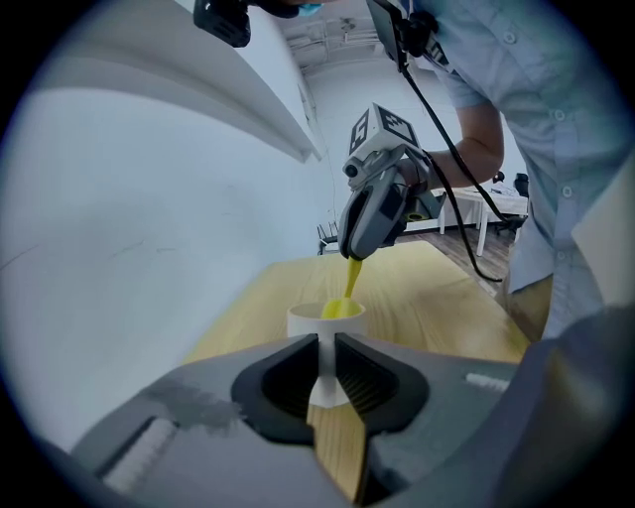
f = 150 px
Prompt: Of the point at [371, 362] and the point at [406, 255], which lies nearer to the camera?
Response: The point at [371, 362]

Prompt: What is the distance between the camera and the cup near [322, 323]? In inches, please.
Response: 4.1 inches

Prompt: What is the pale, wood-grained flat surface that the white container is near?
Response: A wooden table

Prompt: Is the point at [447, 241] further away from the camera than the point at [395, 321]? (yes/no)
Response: Yes

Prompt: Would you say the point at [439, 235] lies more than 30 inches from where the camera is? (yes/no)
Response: Yes

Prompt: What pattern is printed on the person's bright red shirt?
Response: The shirt is not bright red; it is light blue and looks plain.

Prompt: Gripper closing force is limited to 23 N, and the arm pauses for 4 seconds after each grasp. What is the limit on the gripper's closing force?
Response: The gripper's closing force is limited to 23 N.

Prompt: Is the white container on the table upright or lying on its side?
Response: Upright

